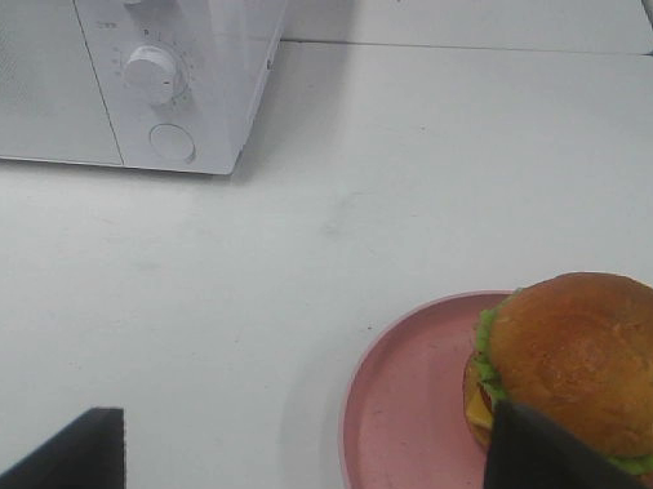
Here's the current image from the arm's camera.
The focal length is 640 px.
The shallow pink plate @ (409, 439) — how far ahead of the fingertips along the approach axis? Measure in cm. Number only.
22.5
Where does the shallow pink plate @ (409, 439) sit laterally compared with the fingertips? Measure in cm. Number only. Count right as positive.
6.6
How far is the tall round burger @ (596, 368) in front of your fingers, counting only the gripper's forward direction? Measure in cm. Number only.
16.8
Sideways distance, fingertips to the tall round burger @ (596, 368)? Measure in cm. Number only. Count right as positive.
14.1
